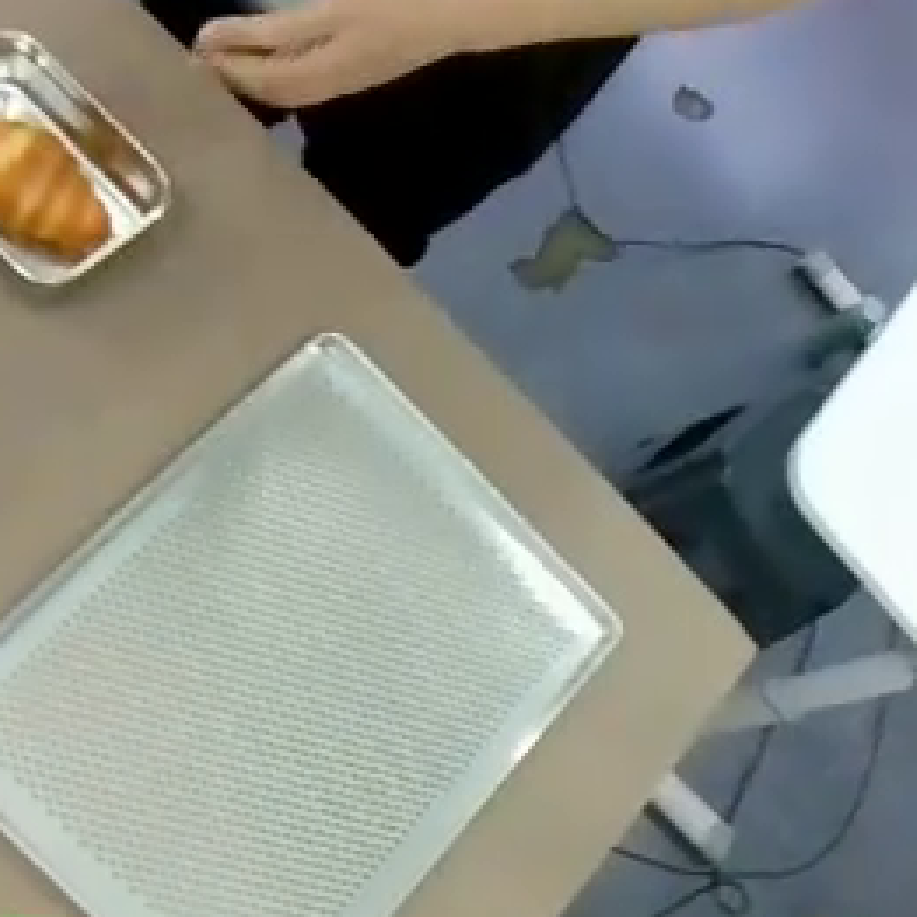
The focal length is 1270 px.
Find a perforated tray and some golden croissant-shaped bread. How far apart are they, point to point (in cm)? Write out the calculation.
Perforated tray: pixel (239, 726), depth: about 81.1 cm
Golden croissant-shaped bread: pixel (15, 169), depth: about 78.4 cm
Offset across the image: about 40.0 cm
Depth offset = 81.1 - 78.4 = 2.7 cm
Total distance = sqrt(offset across the image^2 + depth offset^2) = sqrt(40.0^2 + 2.7^2) = 40.1 cm
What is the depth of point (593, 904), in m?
1.81
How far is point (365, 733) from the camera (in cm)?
84.1
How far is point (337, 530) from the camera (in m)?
0.86
